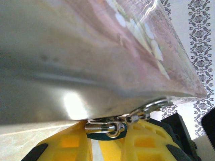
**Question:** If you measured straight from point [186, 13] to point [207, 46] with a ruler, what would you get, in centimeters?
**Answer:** 15.9 cm.

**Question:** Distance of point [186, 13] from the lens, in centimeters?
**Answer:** 54.4 cm.

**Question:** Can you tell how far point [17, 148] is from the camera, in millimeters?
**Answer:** 140 mm.

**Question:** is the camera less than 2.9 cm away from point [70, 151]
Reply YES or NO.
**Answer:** NO.

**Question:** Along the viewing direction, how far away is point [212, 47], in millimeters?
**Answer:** 512 mm.

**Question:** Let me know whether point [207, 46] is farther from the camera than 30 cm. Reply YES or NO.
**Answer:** YES.

